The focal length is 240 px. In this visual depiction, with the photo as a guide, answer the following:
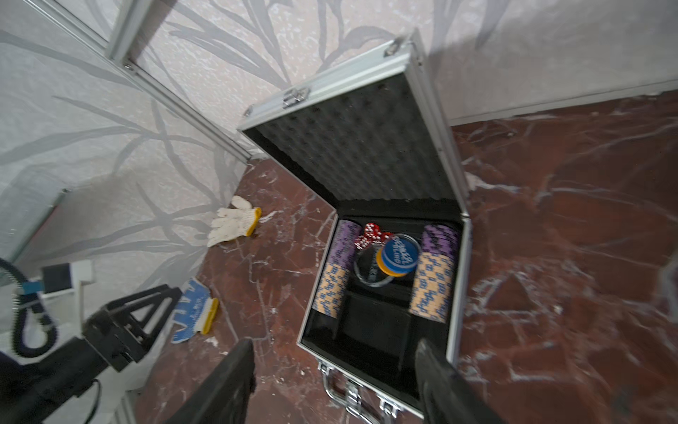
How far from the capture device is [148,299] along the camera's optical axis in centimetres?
31.6

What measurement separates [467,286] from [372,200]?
0.164 meters

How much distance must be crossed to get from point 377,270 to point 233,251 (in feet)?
1.424

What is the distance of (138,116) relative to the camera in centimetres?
63.7

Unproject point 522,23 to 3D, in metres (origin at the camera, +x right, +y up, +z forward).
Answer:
(0.225, 0.207, 0.278)

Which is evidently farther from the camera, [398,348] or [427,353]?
[398,348]

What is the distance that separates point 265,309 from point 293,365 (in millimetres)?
124

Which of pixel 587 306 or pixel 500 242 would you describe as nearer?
pixel 587 306

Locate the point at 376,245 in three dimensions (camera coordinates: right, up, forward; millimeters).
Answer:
(69, -46, 366)

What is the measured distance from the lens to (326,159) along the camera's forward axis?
30.3 cm

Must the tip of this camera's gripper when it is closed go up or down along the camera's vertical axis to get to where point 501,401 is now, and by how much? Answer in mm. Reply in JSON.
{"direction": "down", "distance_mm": 121}

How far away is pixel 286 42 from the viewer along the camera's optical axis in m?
0.411

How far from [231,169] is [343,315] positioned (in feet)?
2.187

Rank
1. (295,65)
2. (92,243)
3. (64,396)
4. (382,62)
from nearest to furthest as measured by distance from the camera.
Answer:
(382,62), (64,396), (295,65), (92,243)

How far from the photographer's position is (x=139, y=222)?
655 millimetres

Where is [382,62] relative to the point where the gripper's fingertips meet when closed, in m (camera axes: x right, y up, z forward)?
(0.033, 0.143, 0.062)

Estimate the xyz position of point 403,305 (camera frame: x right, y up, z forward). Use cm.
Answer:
(9.6, -11.3, 31.4)

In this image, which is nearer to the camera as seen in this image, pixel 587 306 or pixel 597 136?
pixel 587 306

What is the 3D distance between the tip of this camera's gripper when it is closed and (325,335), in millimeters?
285

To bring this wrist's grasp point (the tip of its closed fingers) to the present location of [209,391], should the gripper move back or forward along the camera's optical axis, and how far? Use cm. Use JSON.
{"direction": "back", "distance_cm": 2.7}

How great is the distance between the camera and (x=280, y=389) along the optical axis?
0.378 m

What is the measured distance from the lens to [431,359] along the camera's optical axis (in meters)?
0.080

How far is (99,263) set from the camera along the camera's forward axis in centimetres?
60.2

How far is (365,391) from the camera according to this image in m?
0.307

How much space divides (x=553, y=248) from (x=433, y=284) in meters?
0.131

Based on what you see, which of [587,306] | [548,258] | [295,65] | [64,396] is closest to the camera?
[587,306]

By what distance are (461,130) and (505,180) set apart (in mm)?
108
